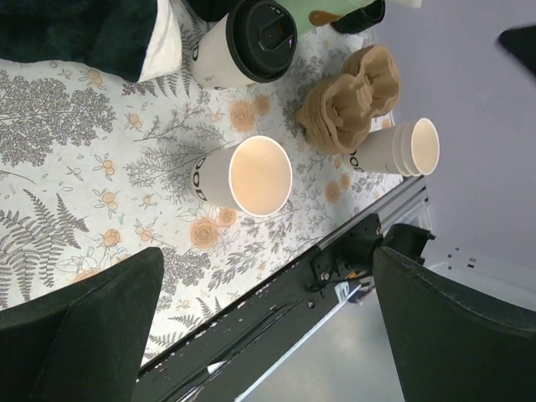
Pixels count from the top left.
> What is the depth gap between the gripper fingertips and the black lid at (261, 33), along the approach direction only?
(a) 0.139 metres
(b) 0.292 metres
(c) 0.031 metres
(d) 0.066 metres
(b) 0.292 metres
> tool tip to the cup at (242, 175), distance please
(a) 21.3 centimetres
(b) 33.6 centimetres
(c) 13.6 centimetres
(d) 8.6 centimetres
(b) 33.6 centimetres
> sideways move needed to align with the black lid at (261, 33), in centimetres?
1.2 centimetres to the left
